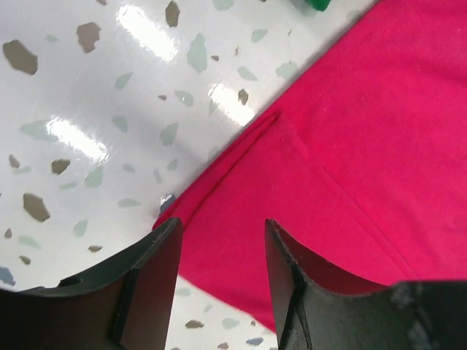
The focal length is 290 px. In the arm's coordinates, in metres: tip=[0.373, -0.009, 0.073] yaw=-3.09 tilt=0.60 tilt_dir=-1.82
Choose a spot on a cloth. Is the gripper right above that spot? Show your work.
Cloth: at (354, 160)
Where the gripper would land: (209, 189)
Error right in the image ≈ 0.114 m
Error up in the image ≈ 0.018 m
Image right, in the arm's axes = (cos(yaw), sin(yaw)) = (cos(-3.09), sin(-3.09)) = (-0.999, -0.052)
Image up, in the arm's axes = (-sin(yaw), cos(yaw)) = (0.052, -0.999)
Move = error right × image right + error up × image up = 0.114 × (-0.999, -0.052) + 0.018 × (0.052, -0.999) = (-0.113, -0.024) m
Goal = tip + move = (0.373, -0.009) + (-0.113, -0.024) = (0.260, -0.033) m
Length of the move = √((-0.113)² + (-0.024)²) = 0.116 m
Lined up (within 0.02 m)? 0.116 ≥ 0.02, so no
